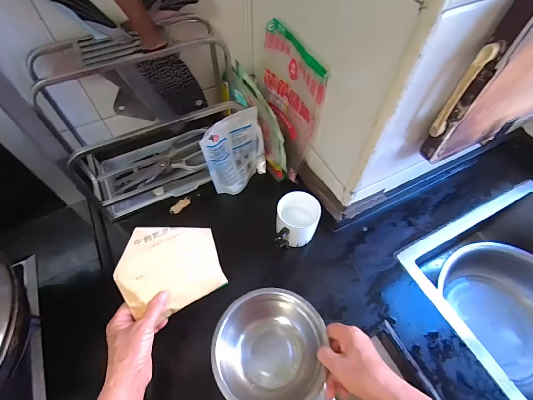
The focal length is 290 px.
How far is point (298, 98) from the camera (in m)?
0.542
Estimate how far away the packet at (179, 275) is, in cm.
45.0
